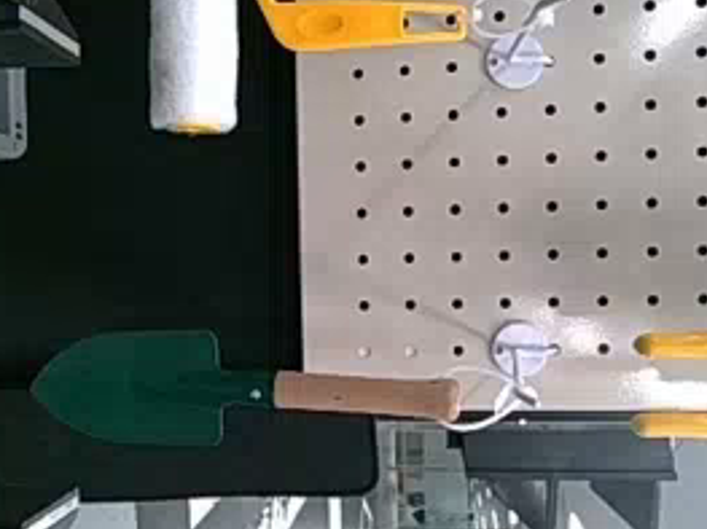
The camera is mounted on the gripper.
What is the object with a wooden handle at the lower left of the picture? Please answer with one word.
Trowel
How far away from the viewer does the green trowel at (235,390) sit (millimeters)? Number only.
285
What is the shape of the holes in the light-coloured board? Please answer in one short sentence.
The holes in the board are round.
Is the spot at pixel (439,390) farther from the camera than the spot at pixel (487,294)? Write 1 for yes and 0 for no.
0
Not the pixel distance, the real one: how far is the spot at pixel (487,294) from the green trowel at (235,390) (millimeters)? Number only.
162
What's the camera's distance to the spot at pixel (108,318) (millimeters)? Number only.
412
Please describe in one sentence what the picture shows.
The picture shows a light-coloured pegboard with hooks, a green trowel with a wooden handle hanging by a white cord, a yellow object at the top, a fuzzy white cylinder, and a dark surface to the left.
